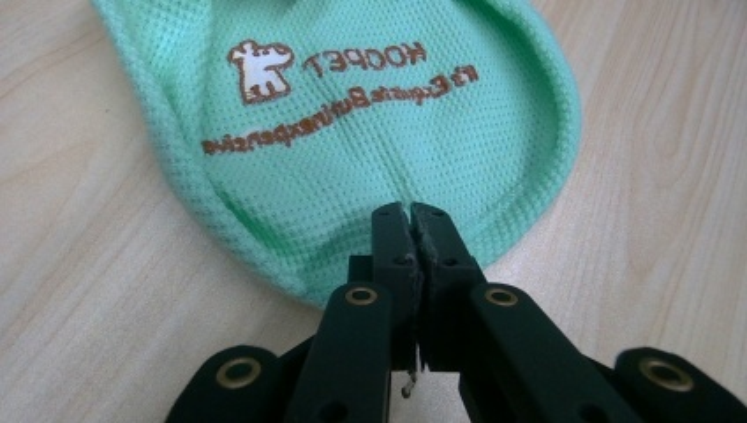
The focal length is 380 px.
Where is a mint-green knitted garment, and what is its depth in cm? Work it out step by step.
Position in the image: (333, 108)
Edges: (157, 152), (575, 152)
Span in pixels = 575 - 157 = 418 px
Real span ≈ 12.9 cm
Depth = focal length · real span / span in pixels = 380 · 12.9 / 418 = 11.7 cm
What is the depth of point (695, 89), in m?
0.160
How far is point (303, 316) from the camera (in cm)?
9.4
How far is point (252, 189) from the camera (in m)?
0.097
